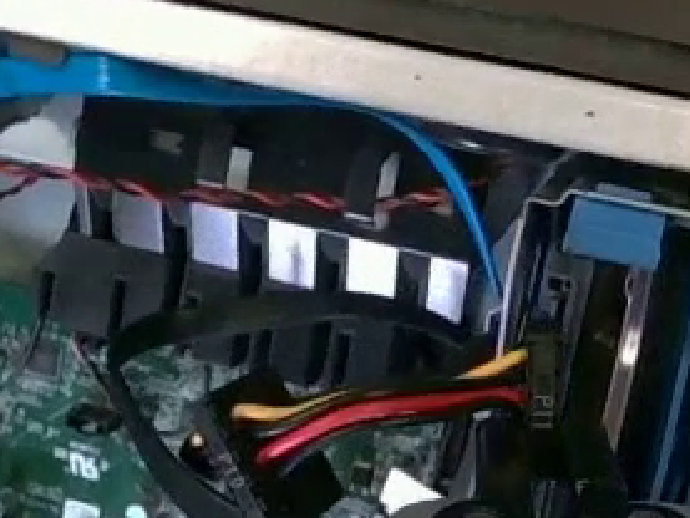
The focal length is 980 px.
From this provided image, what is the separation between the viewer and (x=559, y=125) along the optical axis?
0.15 meters

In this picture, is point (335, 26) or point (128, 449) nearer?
point (335, 26)

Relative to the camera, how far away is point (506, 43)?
0.15 metres

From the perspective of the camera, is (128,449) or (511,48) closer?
(511,48)

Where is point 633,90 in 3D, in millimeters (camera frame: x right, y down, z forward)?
(45, -26, 147)

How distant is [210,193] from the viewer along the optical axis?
0.780 feet

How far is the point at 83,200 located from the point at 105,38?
94 millimetres

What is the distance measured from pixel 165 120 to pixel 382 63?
0.10 metres

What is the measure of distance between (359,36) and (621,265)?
6.1cm

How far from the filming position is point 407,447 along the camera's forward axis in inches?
12.53

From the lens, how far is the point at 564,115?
0.15 meters

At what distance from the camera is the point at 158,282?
0.26 metres

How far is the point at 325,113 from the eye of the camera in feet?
0.75

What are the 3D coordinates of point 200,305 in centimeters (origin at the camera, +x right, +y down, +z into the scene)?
(-3.6, 1.1, 26.0)

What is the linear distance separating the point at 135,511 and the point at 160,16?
0.23 meters

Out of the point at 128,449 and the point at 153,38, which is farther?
the point at 128,449

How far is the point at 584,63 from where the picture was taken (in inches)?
5.85

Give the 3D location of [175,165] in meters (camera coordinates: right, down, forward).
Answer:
(-0.041, -0.023, 0.248)

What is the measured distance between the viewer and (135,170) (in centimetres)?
25.1

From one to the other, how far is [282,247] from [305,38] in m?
0.09
